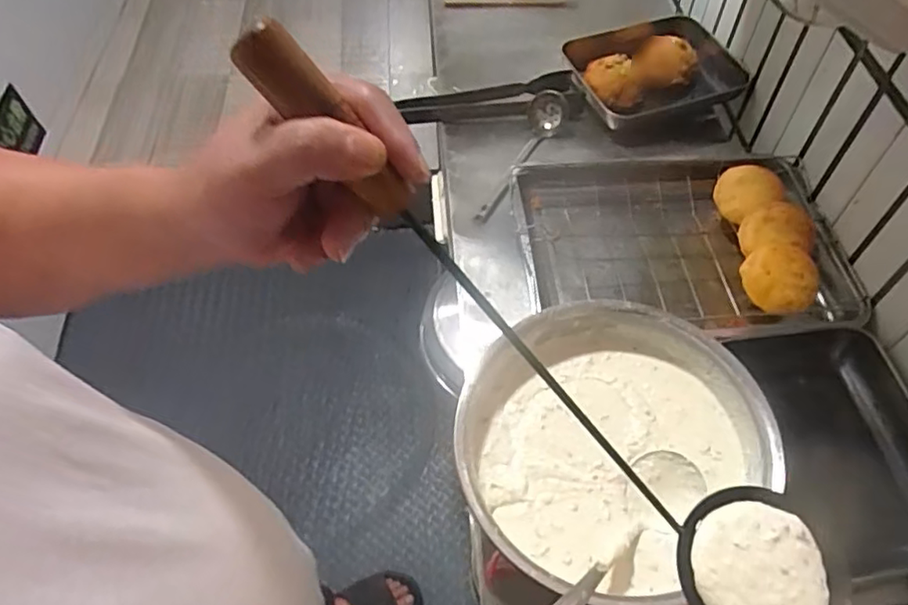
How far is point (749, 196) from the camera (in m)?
0.772
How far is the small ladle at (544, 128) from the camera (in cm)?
86.0
